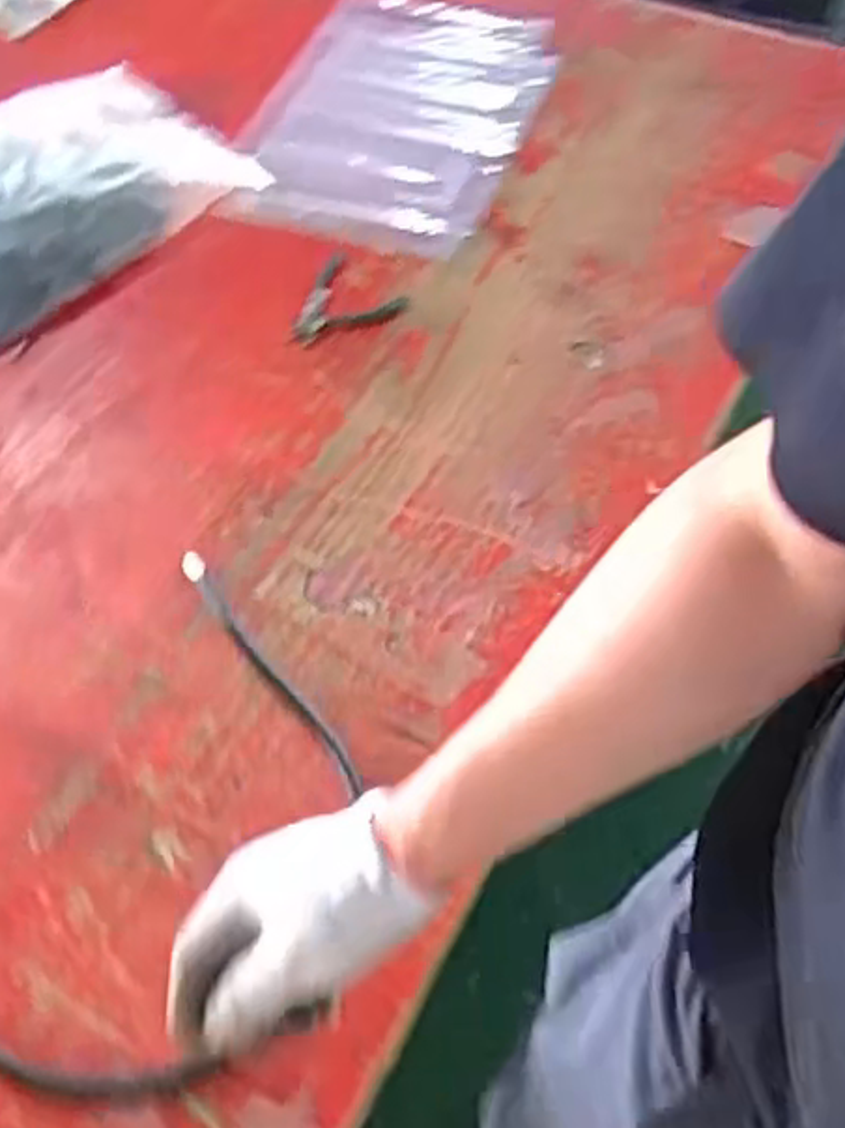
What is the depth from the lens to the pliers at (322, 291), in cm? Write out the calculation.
Opposite edges: (346, 262), (292, 339)
Actual span parallel to the image plane ≈ 9.1 cm
Span in the image = √((346 − 292)² + (339 − 262)²) = 94 px
Focal length ≈ 1140 px
Distance = focal length × actual span / span in the image = 1140 × 9.1 / 94 = 110.4 cm
